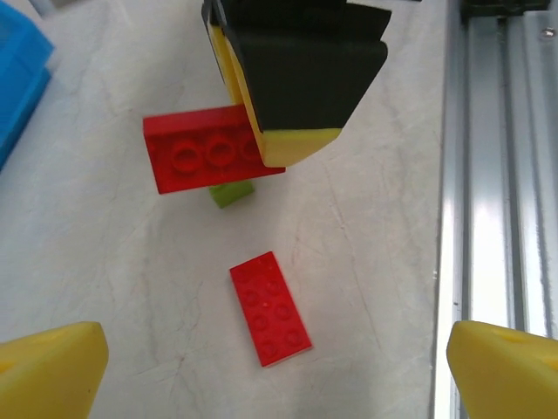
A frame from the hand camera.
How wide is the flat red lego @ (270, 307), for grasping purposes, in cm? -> 3.1 centimeters.
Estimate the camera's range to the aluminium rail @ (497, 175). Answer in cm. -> 24.0 centimeters.
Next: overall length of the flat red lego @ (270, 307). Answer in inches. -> 2.5 inches.
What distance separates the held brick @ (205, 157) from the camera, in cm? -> 15.6 centimeters.
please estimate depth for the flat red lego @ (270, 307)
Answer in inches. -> 8.2 inches.
